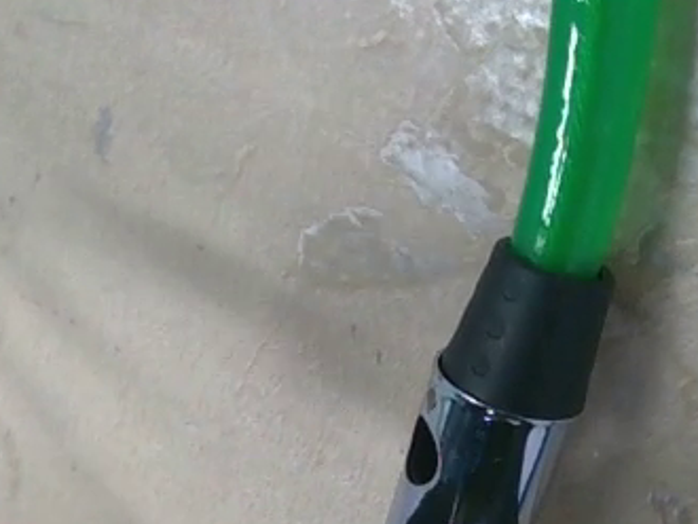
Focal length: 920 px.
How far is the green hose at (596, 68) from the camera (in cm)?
11.7
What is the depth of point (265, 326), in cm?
17.8
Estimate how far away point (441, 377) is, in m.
0.128
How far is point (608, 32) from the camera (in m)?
0.111
